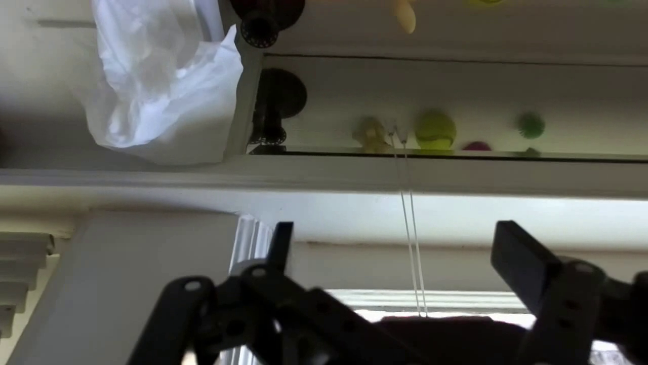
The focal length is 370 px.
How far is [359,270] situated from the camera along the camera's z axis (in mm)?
354

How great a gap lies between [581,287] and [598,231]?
317 millimetres

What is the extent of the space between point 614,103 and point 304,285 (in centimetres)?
57.3

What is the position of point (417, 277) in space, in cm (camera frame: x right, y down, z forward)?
(8.7, 8.8, 35.3)

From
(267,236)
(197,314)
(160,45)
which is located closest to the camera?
(197,314)

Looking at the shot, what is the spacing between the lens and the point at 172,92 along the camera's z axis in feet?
1.004

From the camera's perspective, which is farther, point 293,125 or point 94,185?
point 293,125

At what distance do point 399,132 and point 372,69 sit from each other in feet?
0.421

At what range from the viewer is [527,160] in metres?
0.375

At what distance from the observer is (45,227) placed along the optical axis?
0.346 meters

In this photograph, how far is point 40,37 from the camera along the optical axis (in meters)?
0.274

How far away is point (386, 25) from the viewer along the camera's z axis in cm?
48.9

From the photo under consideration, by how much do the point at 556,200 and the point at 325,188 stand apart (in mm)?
200

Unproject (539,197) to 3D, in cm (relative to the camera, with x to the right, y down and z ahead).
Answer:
(18.3, 1.1, 32.0)

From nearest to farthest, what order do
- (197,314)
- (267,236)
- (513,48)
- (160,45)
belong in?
1. (197,314)
2. (160,45)
3. (267,236)
4. (513,48)

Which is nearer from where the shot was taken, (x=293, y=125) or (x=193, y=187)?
(x=193, y=187)

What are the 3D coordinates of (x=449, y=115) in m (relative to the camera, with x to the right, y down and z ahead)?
(0.197, -0.113, 0.598)

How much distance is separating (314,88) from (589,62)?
1.306ft

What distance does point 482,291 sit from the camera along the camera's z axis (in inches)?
13.73

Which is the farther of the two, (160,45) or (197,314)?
(160,45)

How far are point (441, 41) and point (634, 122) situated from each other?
0.374m

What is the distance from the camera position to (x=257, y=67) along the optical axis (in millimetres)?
480

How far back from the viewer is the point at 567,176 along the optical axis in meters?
0.348
